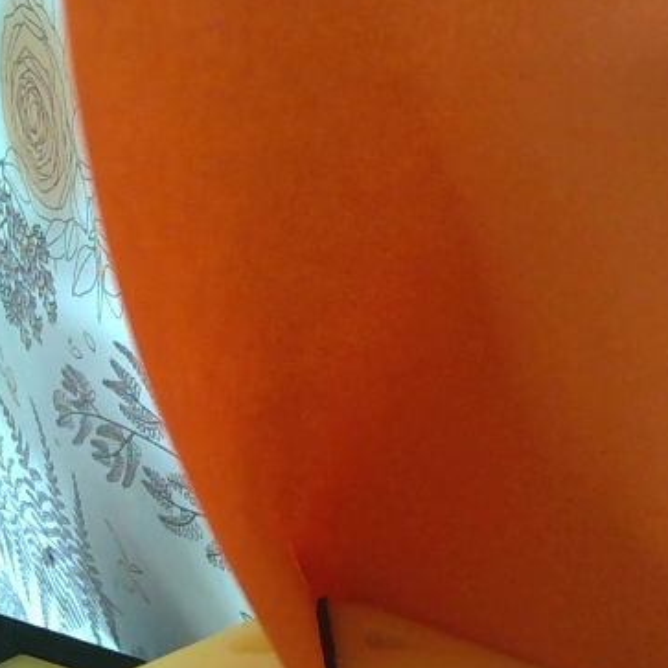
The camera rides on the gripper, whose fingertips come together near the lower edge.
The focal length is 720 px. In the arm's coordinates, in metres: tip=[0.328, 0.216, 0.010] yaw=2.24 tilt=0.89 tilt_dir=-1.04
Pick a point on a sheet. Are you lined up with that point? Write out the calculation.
Sheet: pixel (552, 253)
Where the gripper would land if lowered vertically: (374, 608)
Gap right in the image ≈ 0.024 m
Gap up in the image ≈ 0.053 m
Image right, in the arm's axes = (cos(yaw), sin(yaw)) = (cos(2.24), sin(2.24)) = (-0.620, 0.784)
Image up, in the arm's axes = (-sin(yaw), cos(yaw)) = (-0.784, -0.620)
Move = gap right · image right + gap up · image up = 0.024 · (-0.620, 0.784) + 0.053 · (-0.784, -0.620) = (-0.056, -0.014) m
Goal = tip + move = (0.328, 0.216) + (-0.056, -0.014) = (0.272, 0.202) m
Distance to move = √((-0.056)² + (-0.014)²) = 0.058 m
Lined up (within 0.02 m)? 0.058 ≥ 0.02, so no
